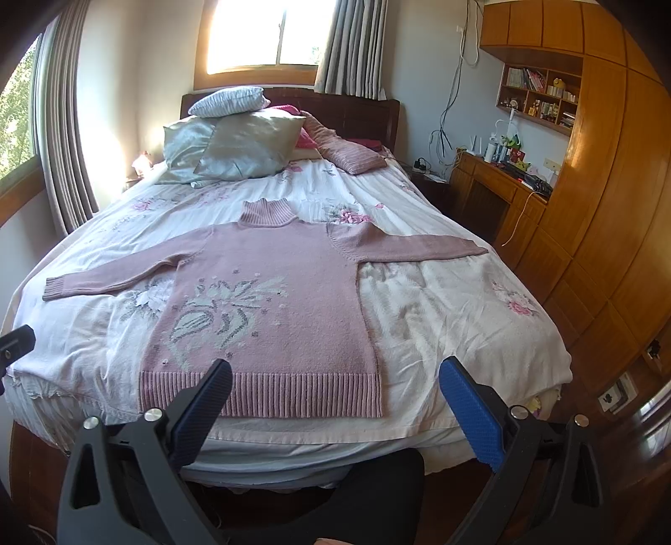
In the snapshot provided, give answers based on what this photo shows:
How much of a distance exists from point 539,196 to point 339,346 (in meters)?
1.87

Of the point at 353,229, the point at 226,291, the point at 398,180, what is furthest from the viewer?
the point at 398,180

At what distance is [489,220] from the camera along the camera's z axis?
219.1 centimetres

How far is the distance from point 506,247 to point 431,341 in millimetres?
1780

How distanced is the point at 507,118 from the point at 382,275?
290.6 centimetres

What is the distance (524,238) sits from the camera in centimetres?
152.1

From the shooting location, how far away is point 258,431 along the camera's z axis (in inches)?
14.00

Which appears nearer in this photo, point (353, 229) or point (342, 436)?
point (342, 436)

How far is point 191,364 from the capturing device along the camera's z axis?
37.6 cm

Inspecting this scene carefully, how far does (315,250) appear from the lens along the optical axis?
64.7cm

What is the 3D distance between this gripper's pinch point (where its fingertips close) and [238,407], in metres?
0.32

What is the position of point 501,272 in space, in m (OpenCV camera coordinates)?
(0.546, -0.041, 0.706)

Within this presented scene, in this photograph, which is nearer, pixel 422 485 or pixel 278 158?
pixel 422 485

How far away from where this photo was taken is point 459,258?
2.391 feet

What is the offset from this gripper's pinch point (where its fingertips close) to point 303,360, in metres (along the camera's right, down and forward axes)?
(-0.051, 0.091, 0.292)

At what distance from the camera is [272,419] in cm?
36.4

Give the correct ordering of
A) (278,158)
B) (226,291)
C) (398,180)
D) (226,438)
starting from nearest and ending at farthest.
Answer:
(226,438)
(226,291)
(278,158)
(398,180)

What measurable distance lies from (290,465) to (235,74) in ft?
7.85

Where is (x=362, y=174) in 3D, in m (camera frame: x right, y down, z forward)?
(0.164, -0.614, 1.331)

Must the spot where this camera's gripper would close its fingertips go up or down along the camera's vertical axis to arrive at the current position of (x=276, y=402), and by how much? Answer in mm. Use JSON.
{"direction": "down", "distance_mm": 150}

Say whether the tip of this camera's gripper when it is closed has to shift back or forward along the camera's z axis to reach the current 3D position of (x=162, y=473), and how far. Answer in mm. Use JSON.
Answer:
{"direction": "back", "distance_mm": 83}

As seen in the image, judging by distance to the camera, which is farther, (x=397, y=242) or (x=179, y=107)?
(x=179, y=107)

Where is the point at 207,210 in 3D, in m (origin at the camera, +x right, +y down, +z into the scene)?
(-0.442, -0.263, 0.800)

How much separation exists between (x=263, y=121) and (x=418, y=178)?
4.560 ft

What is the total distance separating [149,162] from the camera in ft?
5.07

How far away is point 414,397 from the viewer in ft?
1.34

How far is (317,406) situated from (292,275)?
0.961 ft
